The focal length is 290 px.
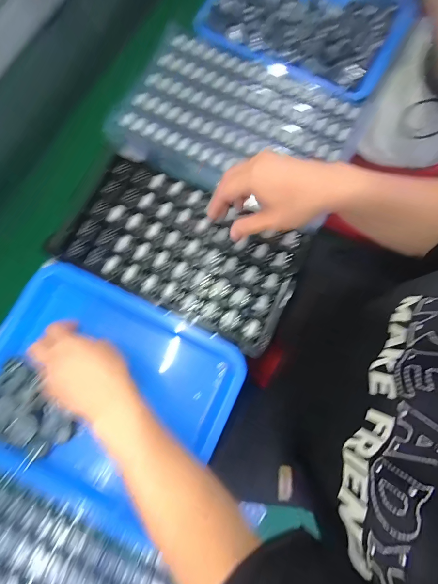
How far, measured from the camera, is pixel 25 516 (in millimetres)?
335

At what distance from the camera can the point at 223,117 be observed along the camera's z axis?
0.454 metres

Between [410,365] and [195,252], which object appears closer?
[410,365]

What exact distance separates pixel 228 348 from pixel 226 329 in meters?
0.027

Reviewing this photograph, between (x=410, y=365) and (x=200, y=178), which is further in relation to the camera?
(x=200, y=178)

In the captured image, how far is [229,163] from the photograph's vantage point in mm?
441

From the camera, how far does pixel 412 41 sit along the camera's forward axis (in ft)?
2.125

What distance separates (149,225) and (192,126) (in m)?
0.172

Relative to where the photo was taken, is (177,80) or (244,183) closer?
(244,183)

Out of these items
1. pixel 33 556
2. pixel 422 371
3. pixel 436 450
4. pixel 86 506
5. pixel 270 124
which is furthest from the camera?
pixel 270 124

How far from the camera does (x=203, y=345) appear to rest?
0.414 m

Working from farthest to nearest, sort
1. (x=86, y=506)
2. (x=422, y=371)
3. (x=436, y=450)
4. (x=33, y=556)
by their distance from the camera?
(x=86, y=506)
(x=33, y=556)
(x=422, y=371)
(x=436, y=450)

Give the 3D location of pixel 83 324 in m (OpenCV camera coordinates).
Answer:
(-0.203, 0.047, 0.431)

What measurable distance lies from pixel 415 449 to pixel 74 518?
382 millimetres

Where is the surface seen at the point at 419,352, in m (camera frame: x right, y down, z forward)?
(0.188, 0.056, 0.283)

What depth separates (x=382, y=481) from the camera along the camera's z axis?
0.253 meters

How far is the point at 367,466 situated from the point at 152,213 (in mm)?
406

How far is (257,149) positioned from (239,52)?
198 millimetres

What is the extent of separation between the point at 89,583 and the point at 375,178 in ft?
1.727

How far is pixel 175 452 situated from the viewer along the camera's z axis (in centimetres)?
33.2

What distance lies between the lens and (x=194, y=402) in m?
0.421

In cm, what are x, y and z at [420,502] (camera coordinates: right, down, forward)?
(14.3, 15.0, 22.0)

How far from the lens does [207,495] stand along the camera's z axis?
31.9 centimetres
